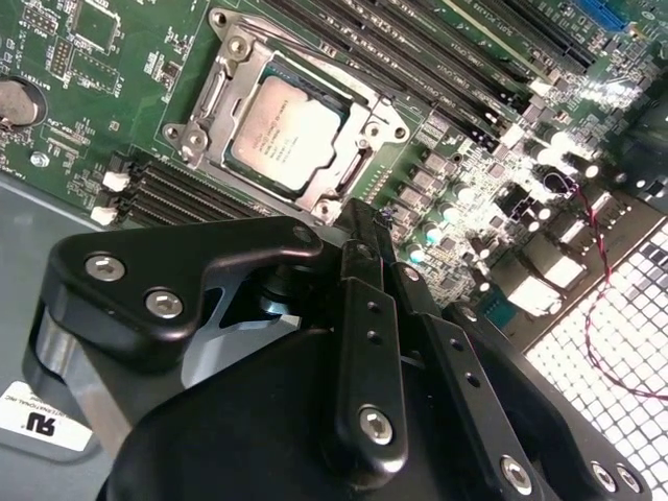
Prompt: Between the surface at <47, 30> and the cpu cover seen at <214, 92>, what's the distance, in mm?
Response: approx 75 millimetres

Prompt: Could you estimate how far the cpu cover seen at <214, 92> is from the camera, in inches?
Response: Depth: 7.2 inches.

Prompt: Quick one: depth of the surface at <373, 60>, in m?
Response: 0.182 metres, roughly.

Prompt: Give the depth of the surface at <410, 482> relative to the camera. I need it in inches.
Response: The surface at <410, 482> sits about 2.5 inches away.

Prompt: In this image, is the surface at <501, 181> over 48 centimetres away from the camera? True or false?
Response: false

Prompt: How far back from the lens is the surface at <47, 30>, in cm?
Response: I'd say 17.7 centimetres.

